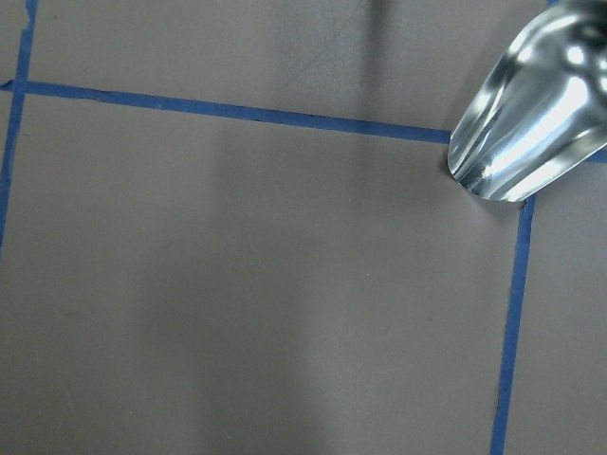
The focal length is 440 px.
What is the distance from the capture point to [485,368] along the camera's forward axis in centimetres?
33.1

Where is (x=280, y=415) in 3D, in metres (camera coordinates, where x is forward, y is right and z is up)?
(0.337, -0.019, -0.146)

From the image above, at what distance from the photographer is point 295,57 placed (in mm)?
339

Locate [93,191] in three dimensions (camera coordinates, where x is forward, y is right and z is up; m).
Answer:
(0.344, -0.166, 0.027)

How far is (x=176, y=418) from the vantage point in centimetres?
34.0

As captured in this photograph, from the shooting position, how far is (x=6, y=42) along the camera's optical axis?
35.0 cm

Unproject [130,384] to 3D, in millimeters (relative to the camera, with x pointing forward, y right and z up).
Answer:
(341, -136, -123)

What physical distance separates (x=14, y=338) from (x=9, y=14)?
260mm

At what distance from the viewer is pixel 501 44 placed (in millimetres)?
333

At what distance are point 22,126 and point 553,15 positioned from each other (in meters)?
0.407

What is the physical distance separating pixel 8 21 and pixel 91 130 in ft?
0.375

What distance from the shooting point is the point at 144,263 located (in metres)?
0.342

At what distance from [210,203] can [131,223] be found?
64 mm

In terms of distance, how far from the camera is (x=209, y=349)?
1.113ft

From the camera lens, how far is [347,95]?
336 mm

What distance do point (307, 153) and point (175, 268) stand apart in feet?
0.446

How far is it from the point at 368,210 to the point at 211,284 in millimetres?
134

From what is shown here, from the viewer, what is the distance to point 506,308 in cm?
33.1
